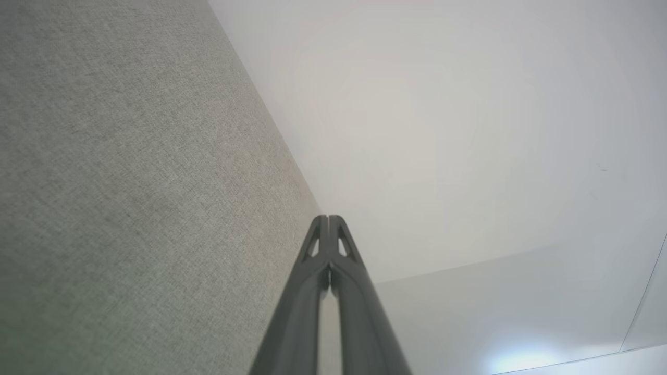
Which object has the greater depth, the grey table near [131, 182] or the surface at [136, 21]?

the surface at [136, 21]

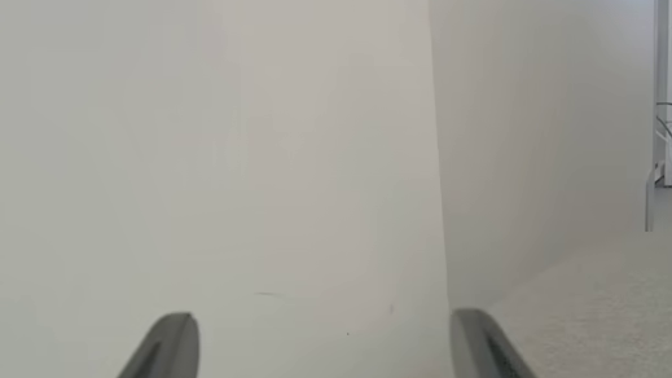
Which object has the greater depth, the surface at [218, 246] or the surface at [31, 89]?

the surface at [218, 246]

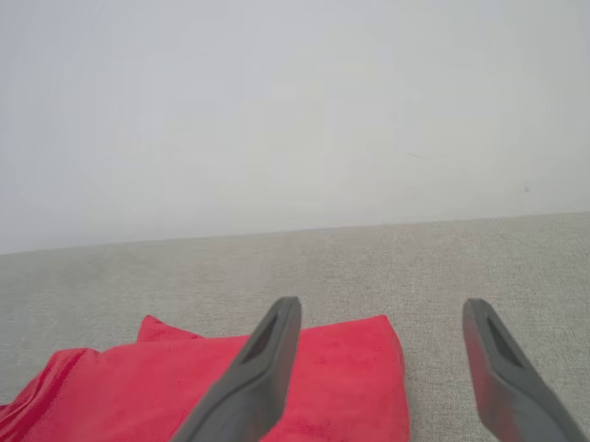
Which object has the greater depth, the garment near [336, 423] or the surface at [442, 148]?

the surface at [442, 148]

